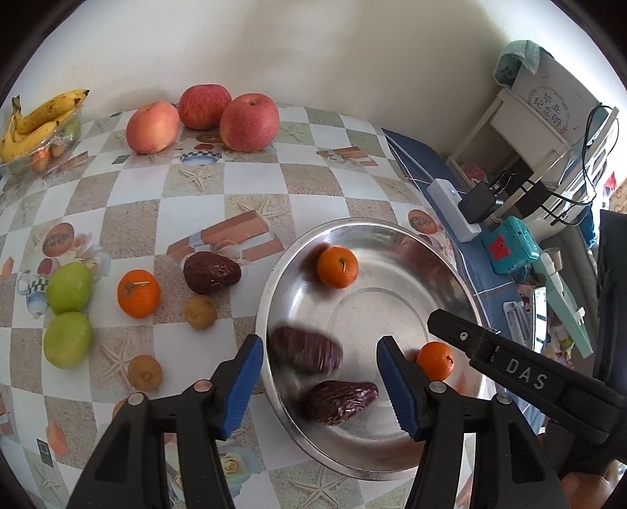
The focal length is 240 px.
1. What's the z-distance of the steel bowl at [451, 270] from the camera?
23.2 cm
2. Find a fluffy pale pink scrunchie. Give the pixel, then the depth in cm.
I don't see a fluffy pale pink scrunchie.
